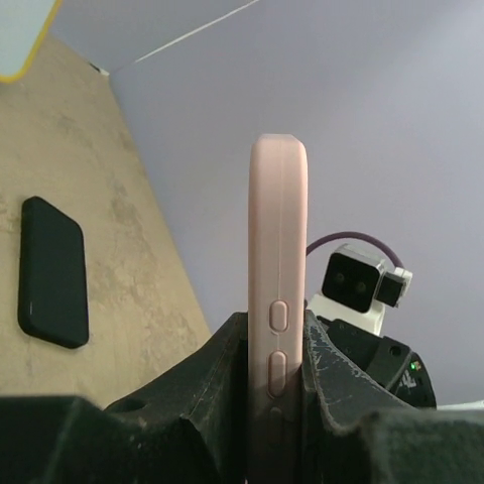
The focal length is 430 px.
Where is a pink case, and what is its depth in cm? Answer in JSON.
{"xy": [279, 163], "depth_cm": 8.8}
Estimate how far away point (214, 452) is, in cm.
6.8
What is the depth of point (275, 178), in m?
0.088
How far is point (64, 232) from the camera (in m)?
0.450
